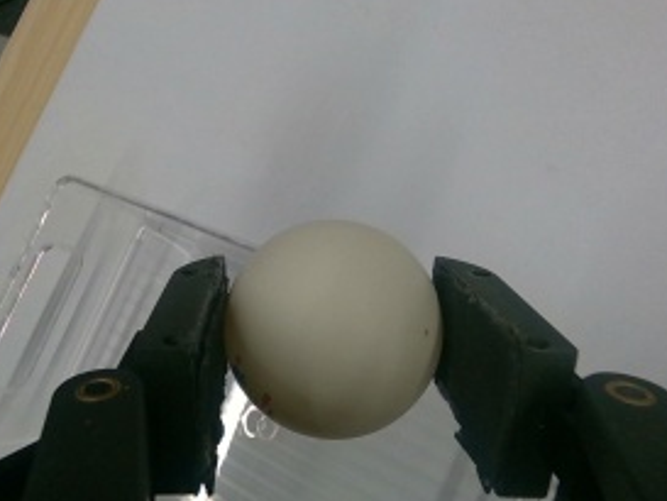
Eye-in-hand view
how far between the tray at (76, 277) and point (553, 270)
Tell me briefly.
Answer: Taking depth into account, the tray at (76, 277) and point (553, 270) are 29.0 cm apart.
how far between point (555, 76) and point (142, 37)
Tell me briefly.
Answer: Taking depth into account, point (555, 76) and point (142, 37) are 27.8 cm apart.
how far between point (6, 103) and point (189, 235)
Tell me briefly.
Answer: Taking depth into account, point (6, 103) and point (189, 235) are 23.5 cm apart.
